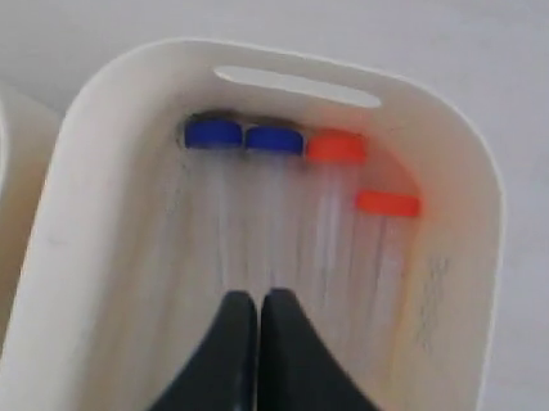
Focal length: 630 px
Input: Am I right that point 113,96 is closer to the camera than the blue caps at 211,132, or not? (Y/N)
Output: Y
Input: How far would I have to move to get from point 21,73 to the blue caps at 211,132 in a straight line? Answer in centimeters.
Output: 13.4 centimeters
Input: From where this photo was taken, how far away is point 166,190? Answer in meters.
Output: 0.387 meters
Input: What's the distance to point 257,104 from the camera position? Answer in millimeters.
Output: 344 millimeters
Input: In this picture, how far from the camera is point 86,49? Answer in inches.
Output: 15.5 inches
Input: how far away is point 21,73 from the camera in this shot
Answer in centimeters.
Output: 39.7 centimeters
